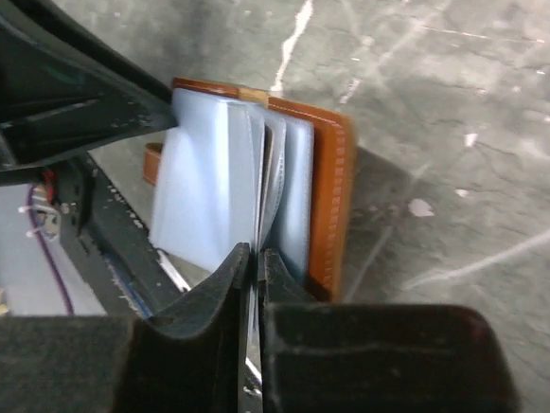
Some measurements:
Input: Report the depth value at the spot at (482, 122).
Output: ~11.8 centimetres
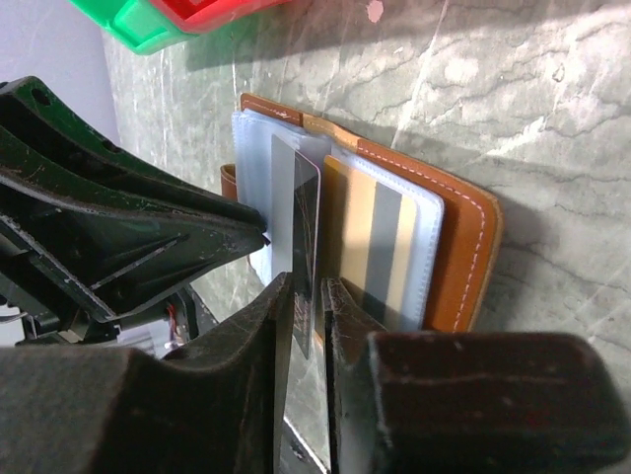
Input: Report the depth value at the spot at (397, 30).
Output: ~11.6 centimetres
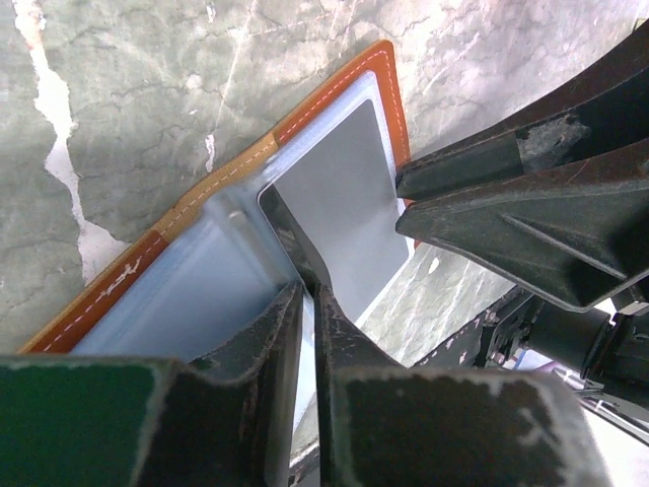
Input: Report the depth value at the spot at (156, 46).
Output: ~9.4 centimetres
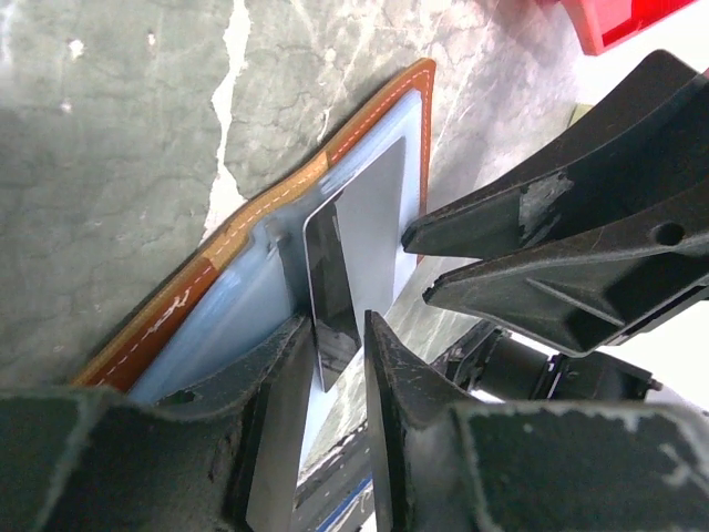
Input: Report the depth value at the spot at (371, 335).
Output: ~11.8 centimetres
